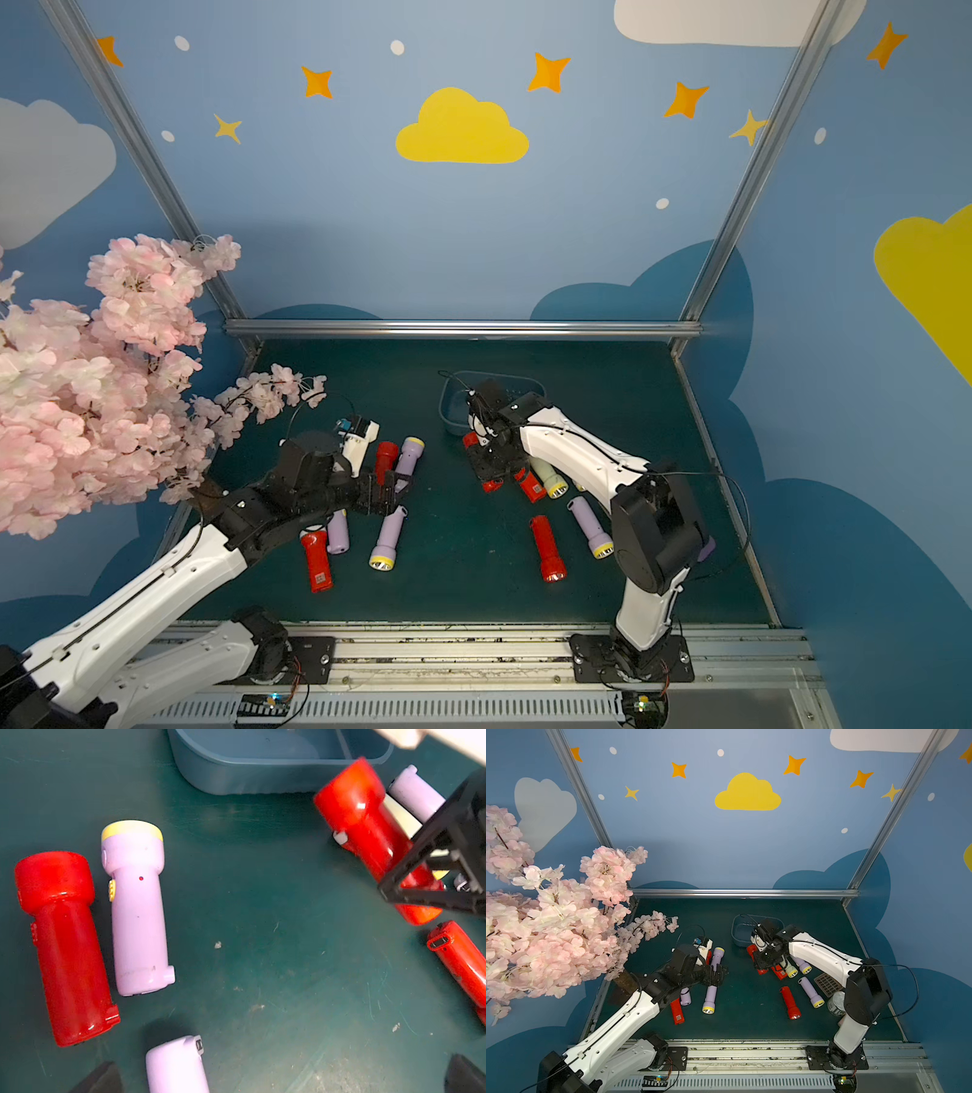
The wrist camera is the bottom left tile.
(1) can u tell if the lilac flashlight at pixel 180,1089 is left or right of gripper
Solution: left
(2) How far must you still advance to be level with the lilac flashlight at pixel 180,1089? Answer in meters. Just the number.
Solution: 0.062
